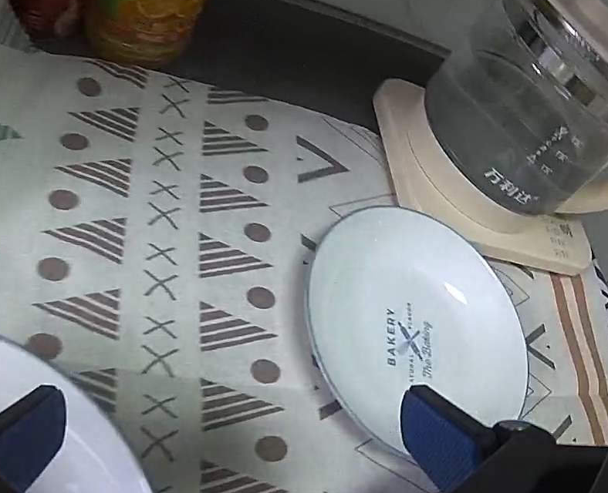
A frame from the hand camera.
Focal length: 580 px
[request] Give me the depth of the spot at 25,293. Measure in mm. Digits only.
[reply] 272
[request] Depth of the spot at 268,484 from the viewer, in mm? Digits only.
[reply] 280
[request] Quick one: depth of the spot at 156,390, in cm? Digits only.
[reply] 27.8
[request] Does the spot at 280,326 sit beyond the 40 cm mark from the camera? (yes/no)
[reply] No.
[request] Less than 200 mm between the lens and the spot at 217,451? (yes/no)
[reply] No.
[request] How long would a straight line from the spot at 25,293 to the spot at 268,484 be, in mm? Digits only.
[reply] 162
